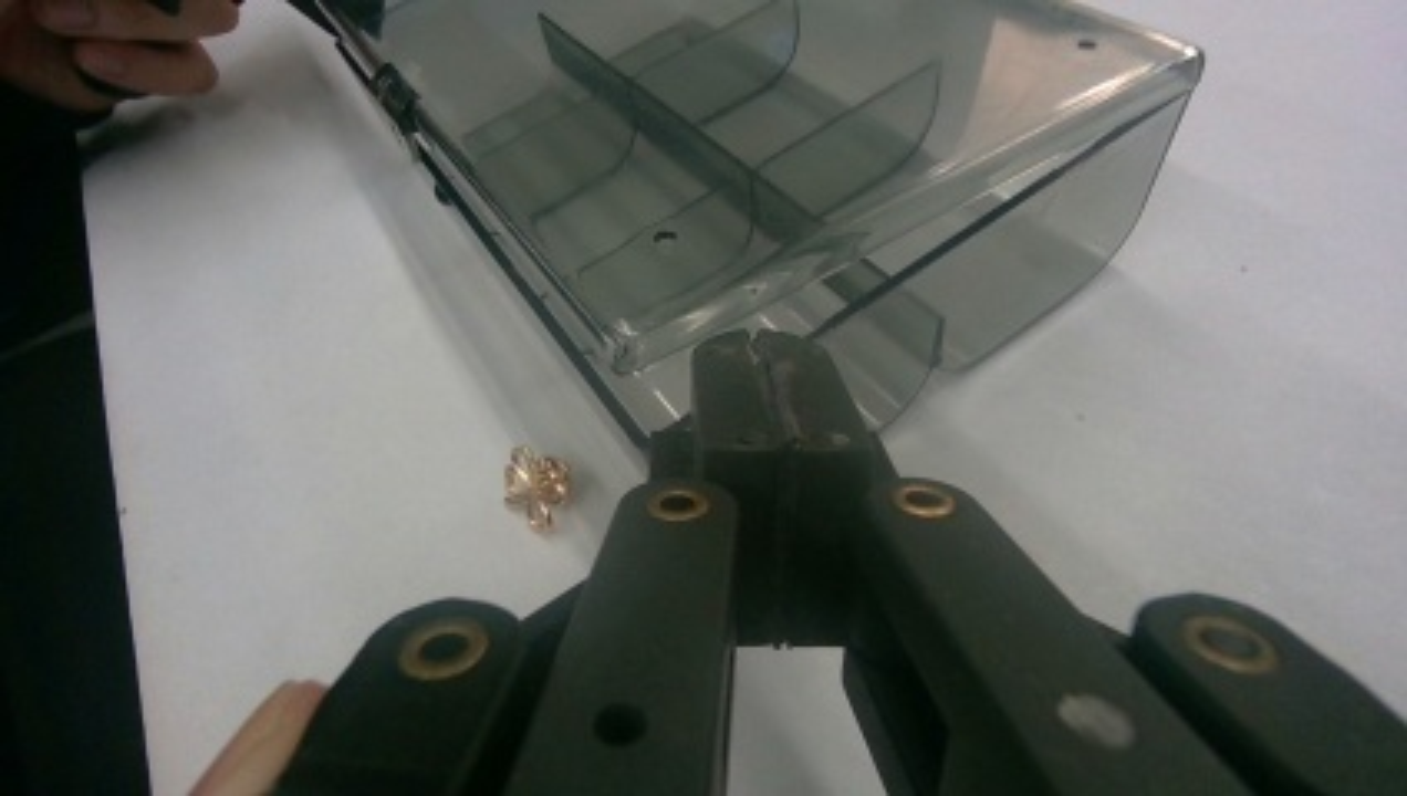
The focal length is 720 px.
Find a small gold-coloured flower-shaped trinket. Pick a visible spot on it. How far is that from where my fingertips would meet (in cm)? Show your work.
Where the fingertips would meet: at (759, 439), depth: about 11.2 cm
Small gold-coloured flower-shaped trinket: at (539, 485), depth: about 15.2 cm
Forward = object depth - fingertip depth = 15.2 - 11.2 = 4.0 cm
Right of the fingertips: about -4.3 cm
Down from the fingertips: about 1.2 cm
Distance = sqrt(forward^2 + right^2 + down^2) = sqrt(4.0^2 + (-4.3)^2 + 1.2^2) = 6.0 cm
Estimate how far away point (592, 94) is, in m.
0.231
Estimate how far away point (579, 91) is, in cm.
23.7
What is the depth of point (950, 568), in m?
0.063
